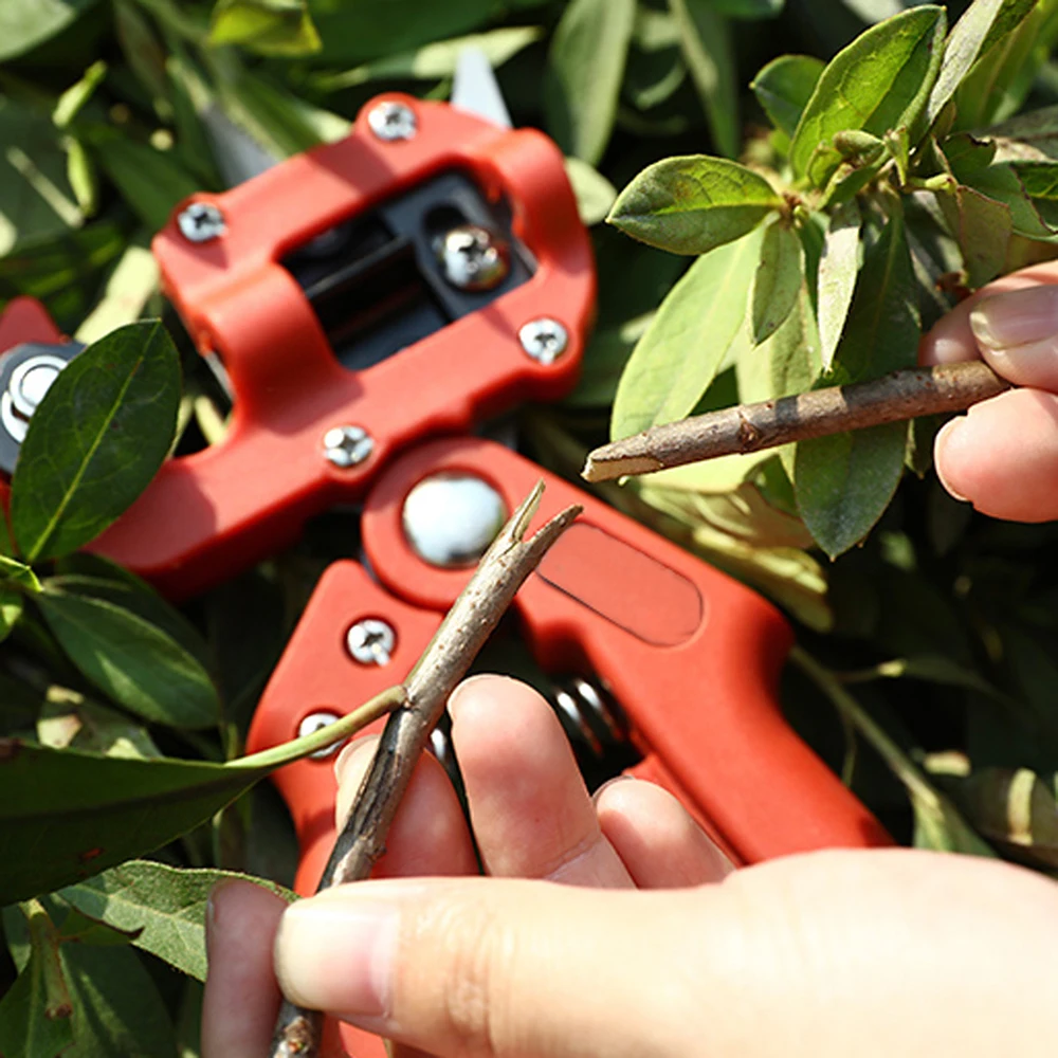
The width across the silver screw at (473,257) works out to 1 centimetre.
The overall length of the sunlit leaf at (95,440) works out to 3 centimetres.
The actual length of the green leaf at (863,353) is close to 4 centimetres.
Weighing the silver screw at (473,257) against the wooden twig at (797,420) for camera distance, the nearer is the wooden twig.
